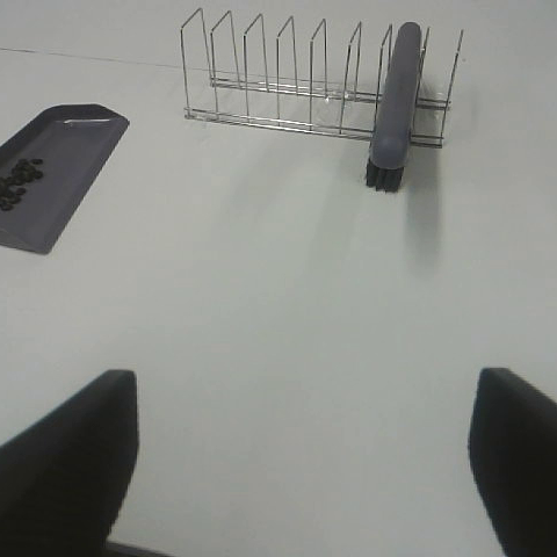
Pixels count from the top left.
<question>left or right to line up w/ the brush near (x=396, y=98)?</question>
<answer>Right.</answer>
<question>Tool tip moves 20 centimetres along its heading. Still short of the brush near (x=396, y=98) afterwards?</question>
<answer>Yes.</answer>
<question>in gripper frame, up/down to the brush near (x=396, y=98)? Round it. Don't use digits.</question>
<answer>Up two centimetres.</answer>
